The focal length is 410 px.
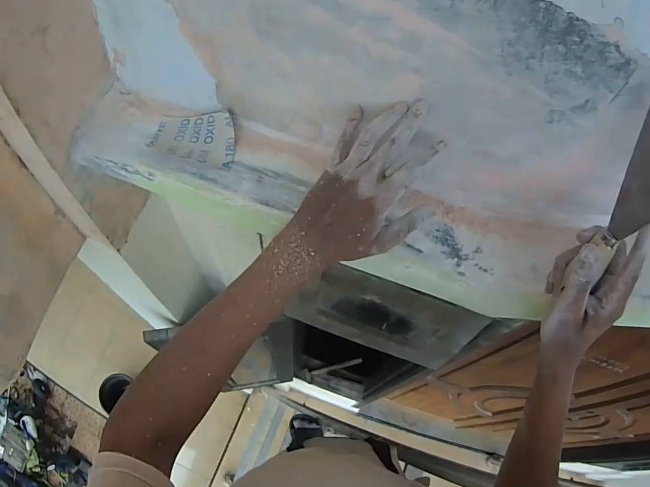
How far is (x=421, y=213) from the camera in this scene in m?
0.351

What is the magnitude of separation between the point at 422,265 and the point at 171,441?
0.280 meters

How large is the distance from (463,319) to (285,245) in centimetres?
45.8

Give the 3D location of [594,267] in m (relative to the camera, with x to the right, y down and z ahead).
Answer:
(0.203, 0.018, 0.262)

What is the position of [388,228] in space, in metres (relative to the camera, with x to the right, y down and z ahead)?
(0.055, -0.014, 0.356)

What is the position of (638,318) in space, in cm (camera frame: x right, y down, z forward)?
(29.4, 7.0, 29.8)

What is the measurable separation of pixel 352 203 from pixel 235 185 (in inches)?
5.33

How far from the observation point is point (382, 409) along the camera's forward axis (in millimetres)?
2411

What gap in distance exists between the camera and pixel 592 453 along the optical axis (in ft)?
6.506

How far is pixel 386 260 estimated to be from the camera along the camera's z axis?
1.290ft

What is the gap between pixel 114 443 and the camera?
0.261 metres

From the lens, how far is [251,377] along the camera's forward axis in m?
2.579

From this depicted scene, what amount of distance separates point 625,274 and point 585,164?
0.374ft

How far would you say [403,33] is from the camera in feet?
0.906

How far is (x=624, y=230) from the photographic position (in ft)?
0.795

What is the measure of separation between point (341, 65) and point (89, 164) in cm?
32.1

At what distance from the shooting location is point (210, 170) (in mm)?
416
